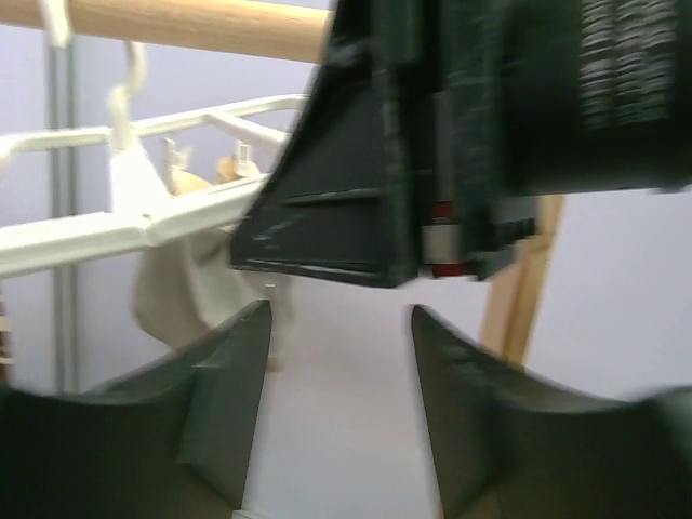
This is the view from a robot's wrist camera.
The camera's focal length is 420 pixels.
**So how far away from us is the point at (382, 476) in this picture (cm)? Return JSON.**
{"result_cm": 56.9}

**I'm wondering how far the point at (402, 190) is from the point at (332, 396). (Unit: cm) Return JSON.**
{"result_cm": 51.0}

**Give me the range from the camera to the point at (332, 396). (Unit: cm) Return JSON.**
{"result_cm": 57.2}

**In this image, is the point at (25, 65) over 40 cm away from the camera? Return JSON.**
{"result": true}

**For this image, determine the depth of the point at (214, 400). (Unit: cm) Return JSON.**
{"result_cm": 7.6}

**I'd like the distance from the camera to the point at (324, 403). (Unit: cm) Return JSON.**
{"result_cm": 57.7}

